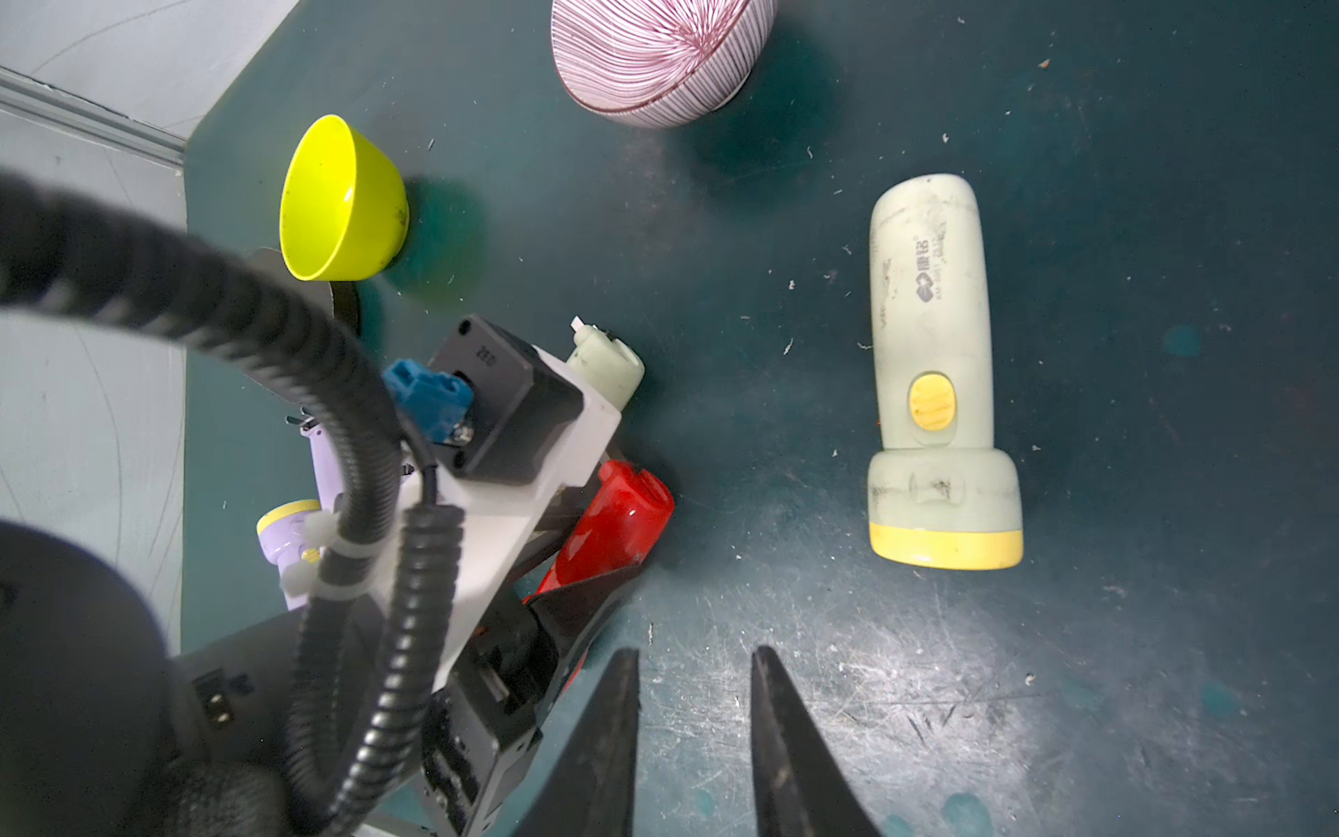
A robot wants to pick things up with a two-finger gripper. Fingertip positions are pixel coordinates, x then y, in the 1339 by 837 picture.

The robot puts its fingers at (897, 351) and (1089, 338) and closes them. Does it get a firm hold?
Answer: No

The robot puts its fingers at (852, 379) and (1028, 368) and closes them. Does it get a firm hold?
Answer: Yes

